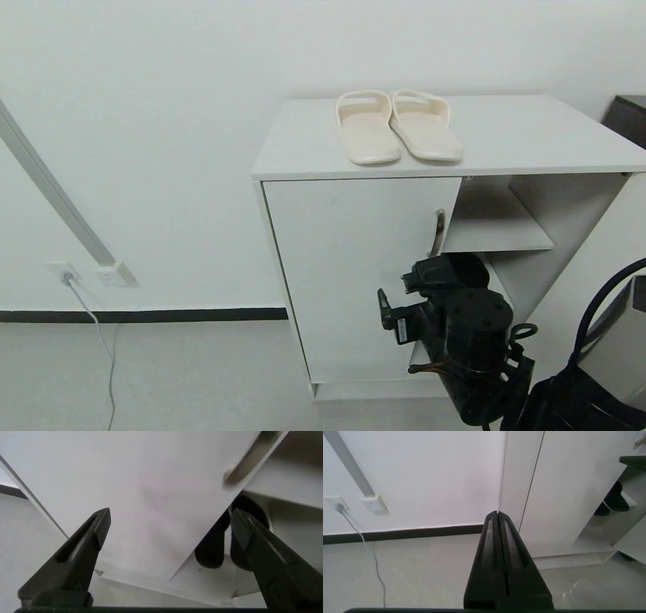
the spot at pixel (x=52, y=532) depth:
67.9 centimetres
